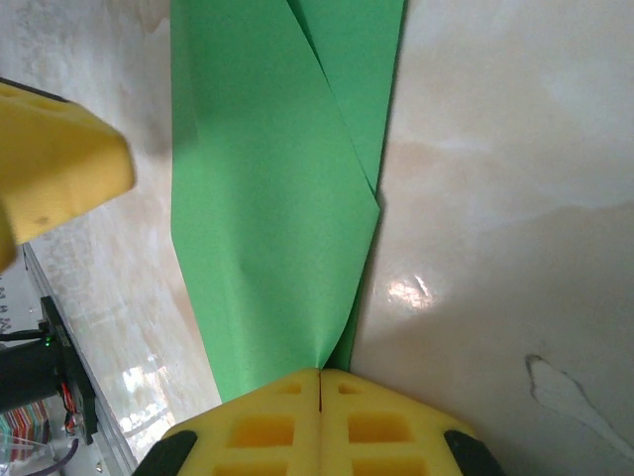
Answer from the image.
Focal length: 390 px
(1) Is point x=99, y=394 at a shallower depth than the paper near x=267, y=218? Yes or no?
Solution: no
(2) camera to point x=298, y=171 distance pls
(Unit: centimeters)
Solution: Depth: 8.6 cm.
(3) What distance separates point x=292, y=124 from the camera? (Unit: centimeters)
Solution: Point x=292, y=124 sits about 8.5 cm away.
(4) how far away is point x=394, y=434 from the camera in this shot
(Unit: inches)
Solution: Depth: 2.8 in.
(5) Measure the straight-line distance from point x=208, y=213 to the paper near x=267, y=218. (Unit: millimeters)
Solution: Looks like 38 mm.
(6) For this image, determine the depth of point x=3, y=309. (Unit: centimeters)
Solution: Around 64.1 cm.
